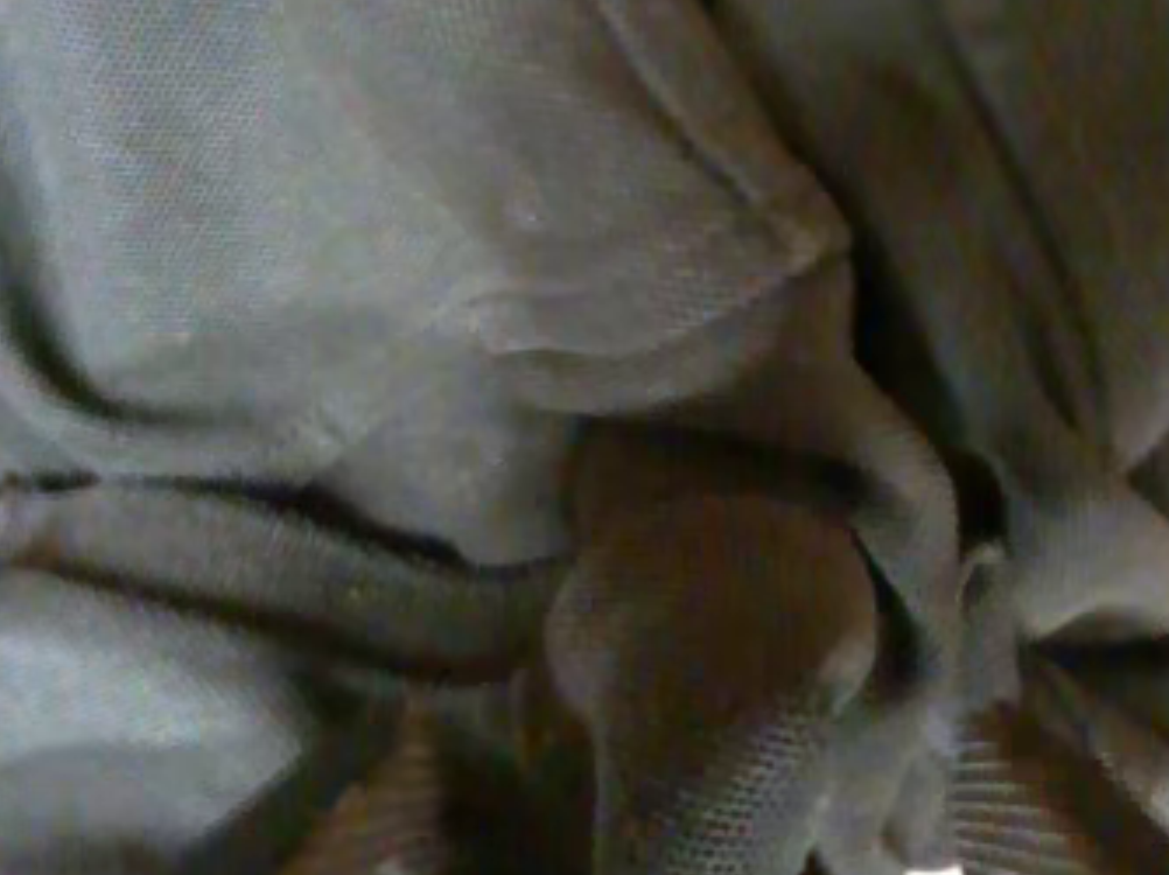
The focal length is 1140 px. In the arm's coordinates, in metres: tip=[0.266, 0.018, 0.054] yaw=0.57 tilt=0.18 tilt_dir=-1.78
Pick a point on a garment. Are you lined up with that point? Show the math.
Garment: pixel (652, 194)
Going straight down, the gripper lands at: (690, 758)
Error right in the picture ~ -0.009 m
Error up in the picture ~ 0.033 m
Picture right, in the arm's axes = (cos(yaw), sin(yaw)) = (cos(0.57), sin(0.57)) = (0.842, 0.540)
Picture up, in the arm's axes = (-sin(yaw), cos(yaw)) = (-0.540, 0.842)
Move = error right * picture right + error up * picture up = -0.009 * (0.842, 0.540) + 0.033 * (-0.540, 0.842) = (-0.025, 0.023) m
New position = tip + move = (0.266, 0.018) + (-0.025, 0.023) = (0.241, 0.041) m
Distance to move = sqrt((-0.025)**2 + 0.023**2) = 0.034 m
Lined up (within 0.02 m)? 0.034 >= 0.02, so no
